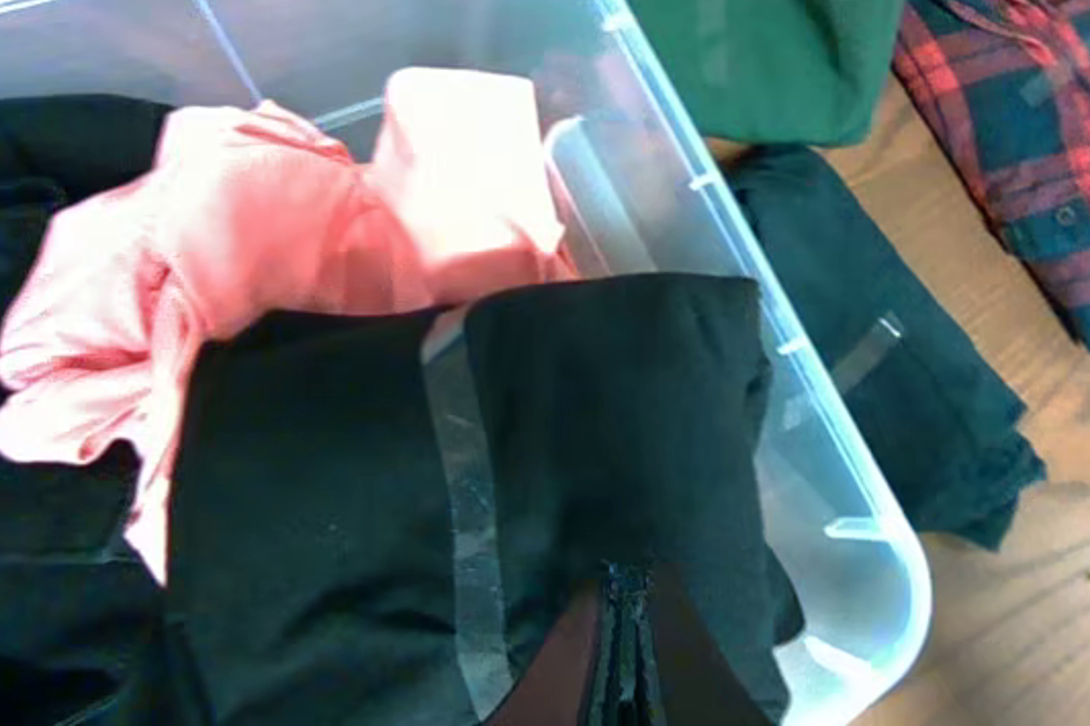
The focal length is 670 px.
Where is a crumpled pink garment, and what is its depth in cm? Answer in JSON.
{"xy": [262, 234], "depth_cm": 21.0}
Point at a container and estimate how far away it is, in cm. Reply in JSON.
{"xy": [853, 542], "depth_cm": 18.1}
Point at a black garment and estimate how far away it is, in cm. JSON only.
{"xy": [467, 500], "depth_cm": 16.7}
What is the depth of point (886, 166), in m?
0.369
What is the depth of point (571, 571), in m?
0.157
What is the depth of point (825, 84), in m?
0.310
